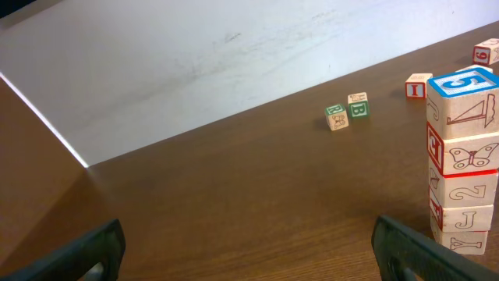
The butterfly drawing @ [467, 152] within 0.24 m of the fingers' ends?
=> Yep
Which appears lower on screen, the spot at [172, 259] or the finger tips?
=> The spot at [172, 259]
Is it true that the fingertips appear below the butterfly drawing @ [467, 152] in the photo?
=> Yep
